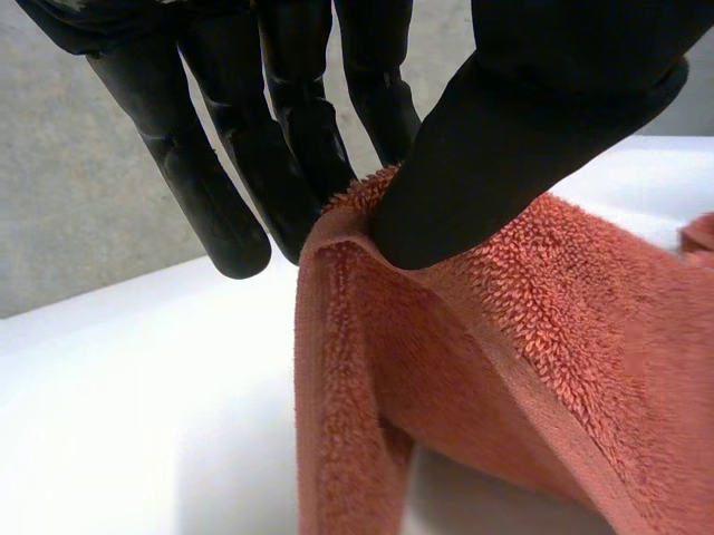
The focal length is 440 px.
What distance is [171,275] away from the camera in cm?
65.3

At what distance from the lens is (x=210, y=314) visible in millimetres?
545

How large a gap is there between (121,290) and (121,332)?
5.13 inches

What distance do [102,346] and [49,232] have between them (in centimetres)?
22.6

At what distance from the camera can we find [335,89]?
70.9cm

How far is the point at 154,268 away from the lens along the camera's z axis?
679mm

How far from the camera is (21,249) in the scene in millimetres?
607

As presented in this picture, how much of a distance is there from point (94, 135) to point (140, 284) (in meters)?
0.217

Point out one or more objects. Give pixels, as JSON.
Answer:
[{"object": "towel", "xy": [536, 334]}]

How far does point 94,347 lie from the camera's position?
1.660ft

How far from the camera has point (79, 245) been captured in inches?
24.94

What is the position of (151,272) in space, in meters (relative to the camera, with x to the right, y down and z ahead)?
(-0.321, 0.002, 0.676)

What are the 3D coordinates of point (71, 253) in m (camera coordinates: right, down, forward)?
(-0.417, -0.026, 0.633)

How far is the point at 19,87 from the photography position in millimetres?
557

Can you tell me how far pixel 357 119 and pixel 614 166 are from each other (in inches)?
18.13
